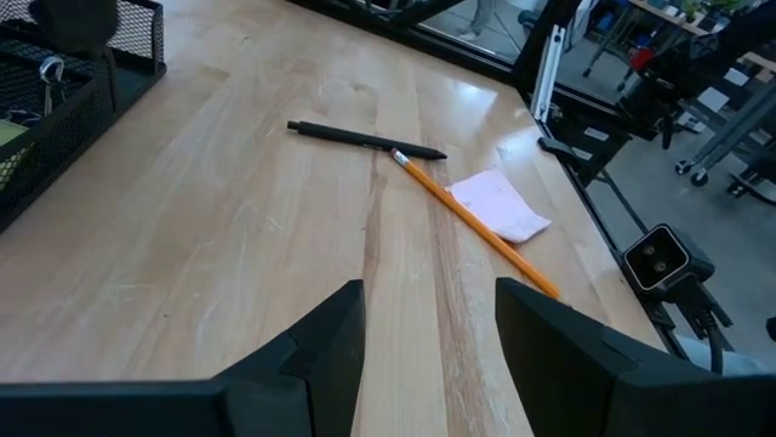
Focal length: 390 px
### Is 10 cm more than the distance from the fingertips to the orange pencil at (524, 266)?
nope

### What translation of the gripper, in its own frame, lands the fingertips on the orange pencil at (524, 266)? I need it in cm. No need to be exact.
9 cm right, 7 cm down and 16 cm forward

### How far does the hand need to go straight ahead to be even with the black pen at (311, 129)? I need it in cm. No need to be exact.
23 cm

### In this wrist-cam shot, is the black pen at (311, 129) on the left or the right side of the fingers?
left

